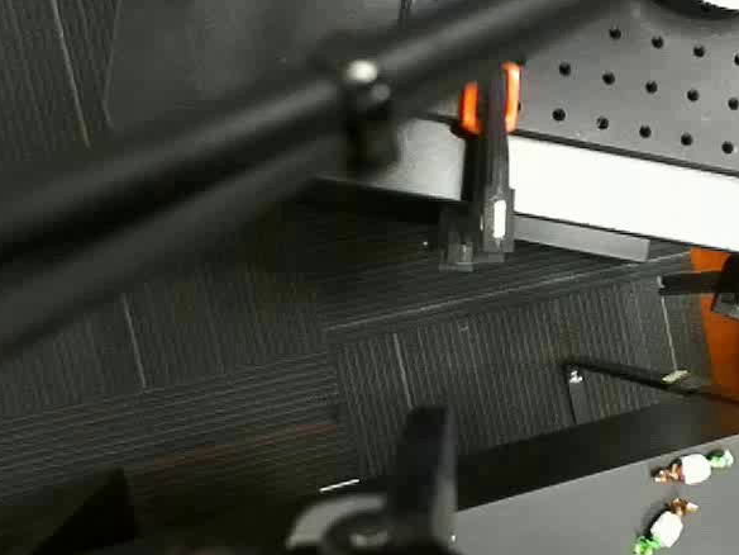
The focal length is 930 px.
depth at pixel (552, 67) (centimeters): 49.0
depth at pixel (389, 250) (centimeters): 144.7
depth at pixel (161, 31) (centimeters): 52.5
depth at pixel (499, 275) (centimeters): 145.8
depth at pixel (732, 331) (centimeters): 149.4
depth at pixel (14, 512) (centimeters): 139.5
